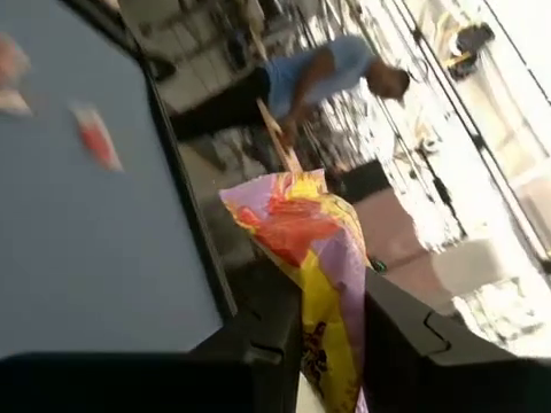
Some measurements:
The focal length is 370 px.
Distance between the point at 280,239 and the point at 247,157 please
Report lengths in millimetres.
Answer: 3832 mm
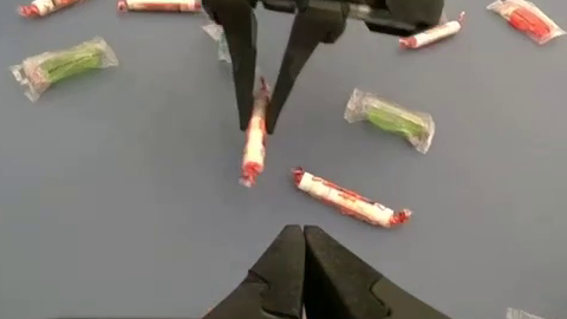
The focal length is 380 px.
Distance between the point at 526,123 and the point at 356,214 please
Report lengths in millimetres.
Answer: 188 mm
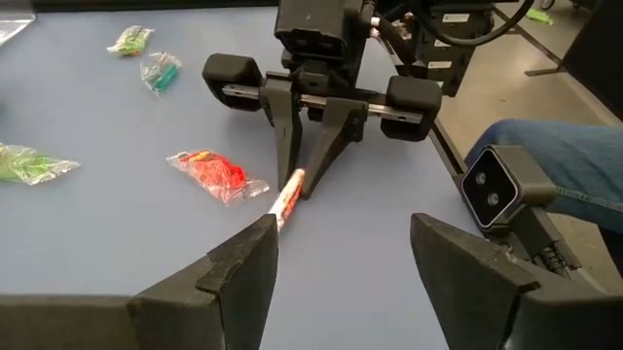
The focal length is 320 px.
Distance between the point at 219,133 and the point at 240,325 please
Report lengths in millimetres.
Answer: 237 mm
